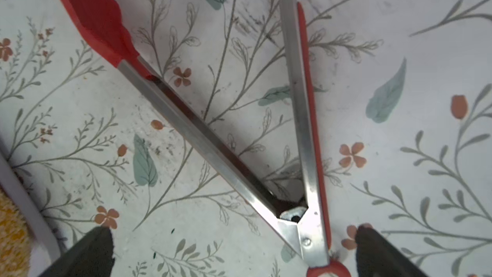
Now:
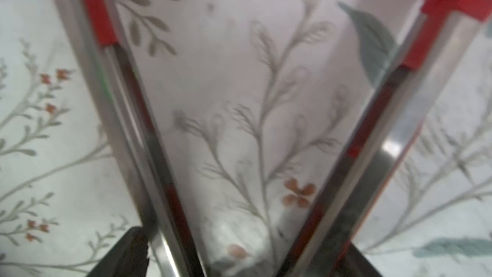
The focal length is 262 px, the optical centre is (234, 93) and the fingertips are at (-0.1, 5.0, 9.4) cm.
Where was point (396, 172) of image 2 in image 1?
[232, 50]
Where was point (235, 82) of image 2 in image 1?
[134, 14]
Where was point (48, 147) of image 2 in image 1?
[46, 77]
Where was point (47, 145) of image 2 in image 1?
[45, 76]
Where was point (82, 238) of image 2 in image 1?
[71, 135]
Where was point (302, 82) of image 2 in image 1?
[168, 5]
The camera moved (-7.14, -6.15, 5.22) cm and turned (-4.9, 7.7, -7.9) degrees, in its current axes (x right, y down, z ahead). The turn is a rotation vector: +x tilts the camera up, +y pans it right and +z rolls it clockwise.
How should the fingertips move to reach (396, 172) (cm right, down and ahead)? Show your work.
Same point in image 1: (232, 50)
Lens distortion: small
Corrected for the turn = (232, 50) rotated by (4.9, -7.7, 7.9) degrees = (204, 24)
Parallax in x = 204 - 396 = -192 px
Pixels from centre = 204 - 234 = -30 px
Depth = (focal length * move right - pixels from centre * move ahead) / parallax = (262 * (-7.14) - (-30) * 5.22) / (-192) = (-1870.68 - (-156.6)) / (-192) = -1714.08 / (-192) = 8.9 cm
Right of the camera ~ 5.5 cm
Down from the camera ~ 2.5 cm
From the fingertips = (right, down, depth) - fingertips = (5.5, 2.5, 8.9) - (-0.1, 5.0, 9.4) = (5.6, -2.5, -0.5) cm
If I closed now, would that point be between the fingertips? no
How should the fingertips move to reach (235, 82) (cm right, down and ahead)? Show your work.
Same point in image 1: (134, 14)
Lens distortion: small
Corrected for the turn = (134, 14) rotated by (4.9, -7.7, 7.9) degrees = (102, -34)
Parallax in x = 102 - 235 = -133 px
Pixels from centre = 102 - 234 = -132 px
Depth = (focal length * move right - pixels from centre * move ahead) / parallax = (262 * (-7.14) - (-132) * 5.22) / (-133) = (-1870.68 - (-689.04)) / (-133) = -1181.64 / (-133) = 8.9 cm
Right of the camera = (x - centre x) * depth / focal length = (235 - 234) * 8.9 / 262 = 0.0 cm
Down from the camera = (y - centre y) * depth / focal length = (82 - 93) * 8.9 / 262 = -0.4 cm
From the fingertips = (right, down, depth) - fingertips = (0.0, -0.4, 8.9) - (-0.1, 5.0, 9.4) = (0.1, -5.4, -0.5) cm
If I closed now, would that point be between the fingertips? no
